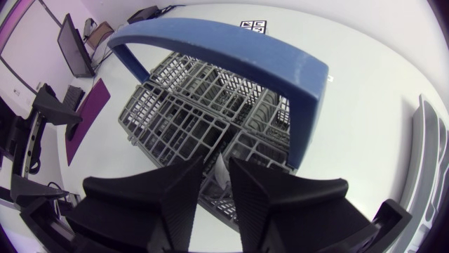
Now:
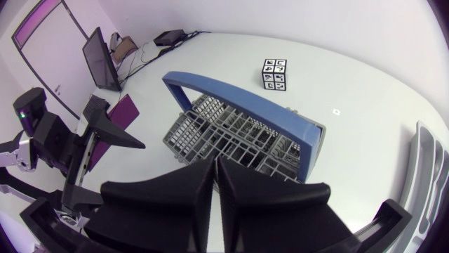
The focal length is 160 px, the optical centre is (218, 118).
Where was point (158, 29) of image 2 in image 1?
[132, 9]
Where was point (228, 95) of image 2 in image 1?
[155, 31]
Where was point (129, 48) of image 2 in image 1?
[105, 32]
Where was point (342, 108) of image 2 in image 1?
[335, 74]
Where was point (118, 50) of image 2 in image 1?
[94, 36]
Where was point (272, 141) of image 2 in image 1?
[248, 110]
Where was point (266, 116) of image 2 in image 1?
[210, 45]
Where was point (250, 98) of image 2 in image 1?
[187, 25]
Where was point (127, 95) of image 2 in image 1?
[100, 79]
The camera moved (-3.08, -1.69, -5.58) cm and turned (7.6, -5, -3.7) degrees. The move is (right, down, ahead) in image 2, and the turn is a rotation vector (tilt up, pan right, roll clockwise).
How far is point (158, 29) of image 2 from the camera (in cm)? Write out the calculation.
In image 1: (132, 9)
Lens distortion: too large to triangulate
Estimated depth ≈ 113.9 cm
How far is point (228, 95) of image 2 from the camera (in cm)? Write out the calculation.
In image 1: (155, 31)
Lens distortion: too large to triangulate
Estimated depth ≈ 13.1 cm
